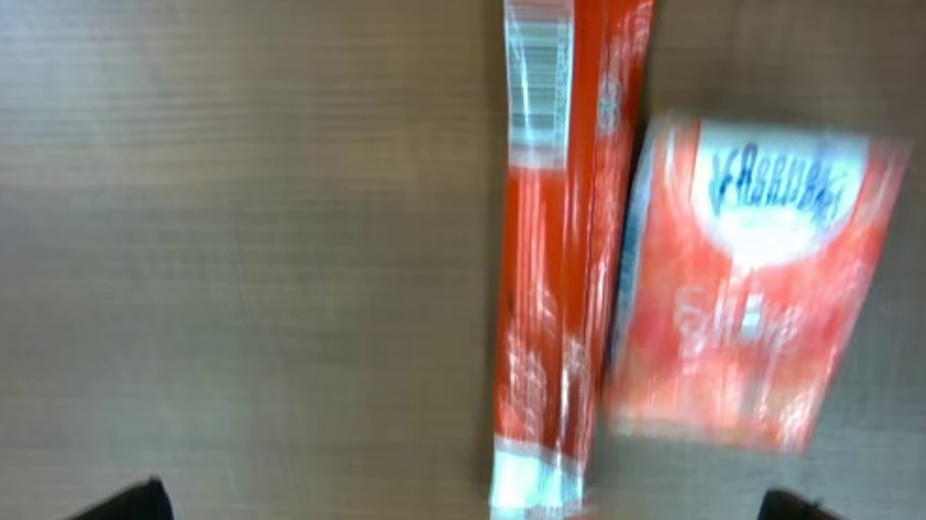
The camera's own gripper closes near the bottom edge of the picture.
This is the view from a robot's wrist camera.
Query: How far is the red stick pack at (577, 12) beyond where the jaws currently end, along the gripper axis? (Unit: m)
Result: 0.081
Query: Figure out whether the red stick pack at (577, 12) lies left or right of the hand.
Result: right
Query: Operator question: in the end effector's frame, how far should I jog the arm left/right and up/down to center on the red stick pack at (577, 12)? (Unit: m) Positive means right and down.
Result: (0.026, -0.072)
